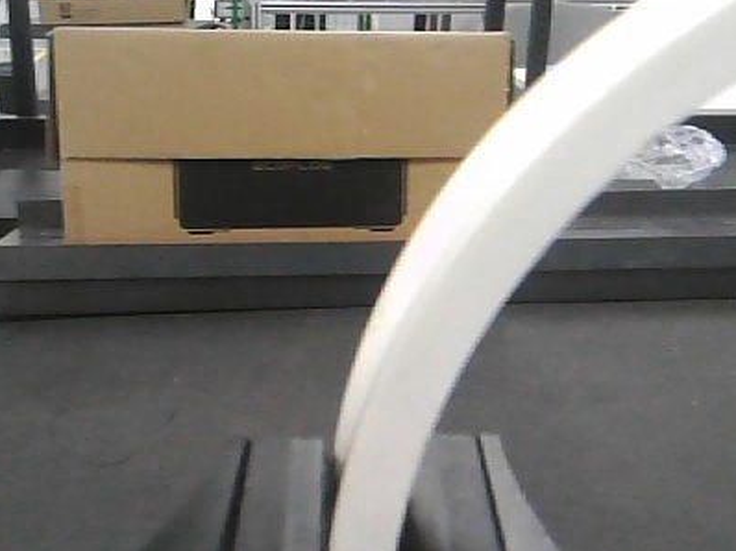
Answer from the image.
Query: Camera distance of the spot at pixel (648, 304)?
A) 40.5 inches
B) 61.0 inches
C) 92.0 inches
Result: A
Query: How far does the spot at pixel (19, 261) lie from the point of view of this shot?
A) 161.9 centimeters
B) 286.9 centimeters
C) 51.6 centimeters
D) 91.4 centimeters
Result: D
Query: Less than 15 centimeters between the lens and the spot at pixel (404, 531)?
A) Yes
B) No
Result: A
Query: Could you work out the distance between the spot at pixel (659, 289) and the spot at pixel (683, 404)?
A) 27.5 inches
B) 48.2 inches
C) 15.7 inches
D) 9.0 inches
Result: D
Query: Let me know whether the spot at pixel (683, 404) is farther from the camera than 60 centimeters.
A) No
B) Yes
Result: B
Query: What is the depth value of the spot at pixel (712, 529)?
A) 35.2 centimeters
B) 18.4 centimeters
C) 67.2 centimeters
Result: C
